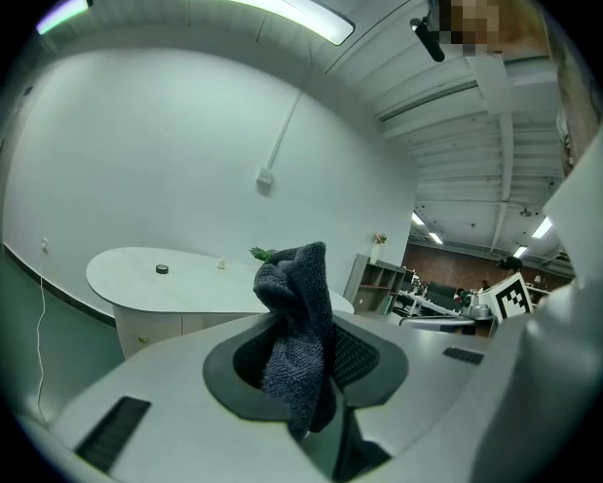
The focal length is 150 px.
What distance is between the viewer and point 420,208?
290.3 cm

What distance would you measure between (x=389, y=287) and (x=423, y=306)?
2.875 m

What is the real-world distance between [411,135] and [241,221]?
2.019 m

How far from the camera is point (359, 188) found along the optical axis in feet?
3.985

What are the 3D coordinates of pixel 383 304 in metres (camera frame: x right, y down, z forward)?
(0.912, 0.708, 1.440)

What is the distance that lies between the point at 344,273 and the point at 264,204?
2.929 feet

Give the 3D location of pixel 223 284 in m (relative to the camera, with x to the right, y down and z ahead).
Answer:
(-0.307, 0.169, 0.528)

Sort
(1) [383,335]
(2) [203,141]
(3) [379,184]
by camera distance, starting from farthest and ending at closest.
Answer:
(3) [379,184] → (2) [203,141] → (1) [383,335]

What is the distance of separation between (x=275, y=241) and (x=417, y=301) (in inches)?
139.70

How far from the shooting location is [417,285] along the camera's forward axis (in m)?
2.946

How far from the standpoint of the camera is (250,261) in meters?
0.910

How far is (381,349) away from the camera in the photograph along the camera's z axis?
55mm

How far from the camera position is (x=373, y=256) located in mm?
1322

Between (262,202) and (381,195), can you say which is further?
(381,195)

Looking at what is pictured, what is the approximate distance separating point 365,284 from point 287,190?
1093 mm

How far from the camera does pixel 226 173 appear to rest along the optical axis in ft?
2.514

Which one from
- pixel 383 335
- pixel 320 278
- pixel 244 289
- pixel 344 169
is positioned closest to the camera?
pixel 383 335

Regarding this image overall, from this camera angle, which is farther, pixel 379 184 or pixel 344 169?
pixel 379 184

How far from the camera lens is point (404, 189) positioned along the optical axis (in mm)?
1544

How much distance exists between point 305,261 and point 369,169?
1.488 meters

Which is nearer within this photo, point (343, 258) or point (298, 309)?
point (298, 309)

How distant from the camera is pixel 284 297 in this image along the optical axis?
0.090m

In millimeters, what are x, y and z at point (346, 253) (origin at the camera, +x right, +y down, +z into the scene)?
(390, 102, 1244)
